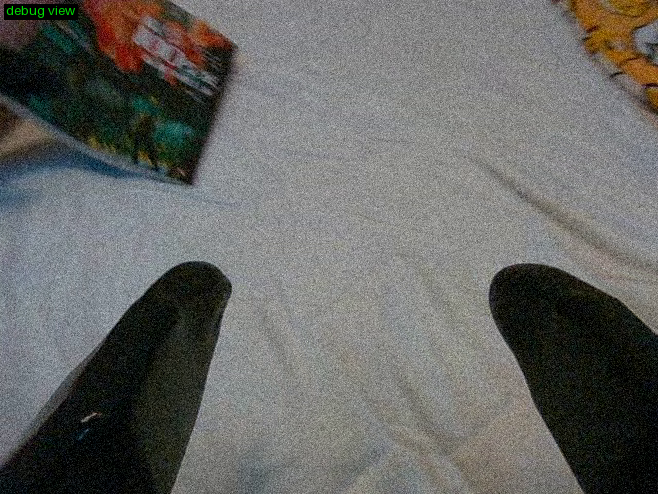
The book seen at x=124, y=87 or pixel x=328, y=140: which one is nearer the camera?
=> The book seen at x=124, y=87
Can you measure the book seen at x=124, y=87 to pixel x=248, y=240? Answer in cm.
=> Approximately 16.6 cm
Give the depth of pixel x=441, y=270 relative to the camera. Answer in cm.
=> Approximately 31.2 cm
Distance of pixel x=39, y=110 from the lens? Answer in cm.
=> Approximately 28.9 cm
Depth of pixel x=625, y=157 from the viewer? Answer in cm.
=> Approximately 43.2 cm
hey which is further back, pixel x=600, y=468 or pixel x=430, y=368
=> Pixel x=430, y=368
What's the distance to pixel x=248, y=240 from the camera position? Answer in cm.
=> Approximately 31.0 cm
